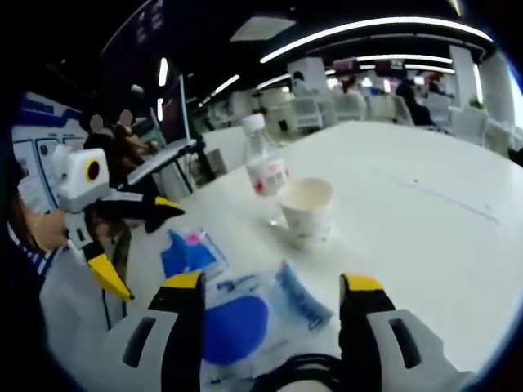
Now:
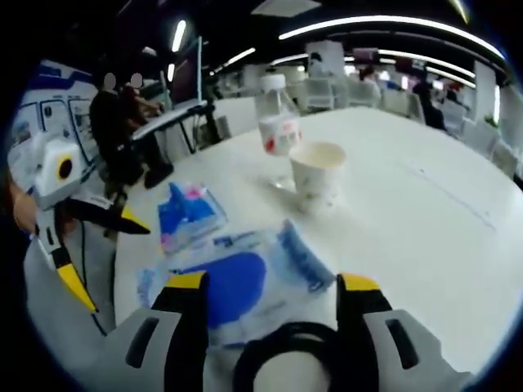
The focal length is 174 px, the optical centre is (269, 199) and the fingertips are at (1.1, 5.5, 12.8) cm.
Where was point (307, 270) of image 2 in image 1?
[306, 309]
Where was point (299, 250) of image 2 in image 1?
[297, 291]
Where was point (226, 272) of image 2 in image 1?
[231, 315]
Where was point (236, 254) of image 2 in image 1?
[239, 298]
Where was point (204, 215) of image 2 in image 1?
[205, 261]
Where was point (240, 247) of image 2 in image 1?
[242, 291]
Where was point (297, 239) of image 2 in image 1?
[294, 280]
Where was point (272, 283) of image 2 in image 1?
[274, 323]
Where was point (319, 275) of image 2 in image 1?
[318, 313]
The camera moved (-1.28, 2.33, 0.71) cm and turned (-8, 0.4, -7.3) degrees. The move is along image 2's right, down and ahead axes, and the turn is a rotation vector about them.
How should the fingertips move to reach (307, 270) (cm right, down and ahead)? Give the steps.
In image 1: (306, 309)
Lens distortion: large, but it has little effect on this depth
Without the rotation = (306, 309) rotated by (8, -0.4, 7.3) degrees = (290, 281)
Parallax in x = 290 − 307 = -17 px
Pixels from centre = 290 − 269 = 21 px
Depth = (focal length × move right − pixels from centre × move ahead) ÷ parallax = (174 × (-1.28) − 21 × 0.71) ÷ (-17) = (-222.72 − 14.91) ÷ (-17) = -237.63 ÷ (-17) = 14.0 cm
Right of the camera ≈ 3.3 cm
Down from the camera ≈ 6.2 cm
Offset = (right, down, depth) − fingertips = (3.3, 6.2, 14.0) − (1.1, 5.5, 12.8) = (2.2, 0.7, 1.2) cm
Between the fingers? maybe
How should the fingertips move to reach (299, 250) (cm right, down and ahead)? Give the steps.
In image 1: (297, 291)
Lens distortion: large, but it has little effect on this depth
Without the rotation = (297, 291) rotated by (8, -0.4, 7.3) degrees = (284, 264)
Parallax in x = 284 − 299 = -15 px
Pixels from centre = 284 − 269 = 15 px
Depth = (focal length × move right − pixels from centre × move ahead) ÷ parallax = (174 × (-1.28) − 15 × 0.71) ÷ (-15) = (-222.72 − 10.65) ÷ (-15) = -233.37 ÷ (-15) = 15.6 cm
Right of the camera ≈ 2.8 cm
Down from the camera ≈ 4.8 cm
Offset = (right, down, depth) − fingertips = (2.8, 4.8, 15.6) − (1.1, 5.5, 12.8) = (1.7, -0.7, 2.8) cm
Between the fingers? no
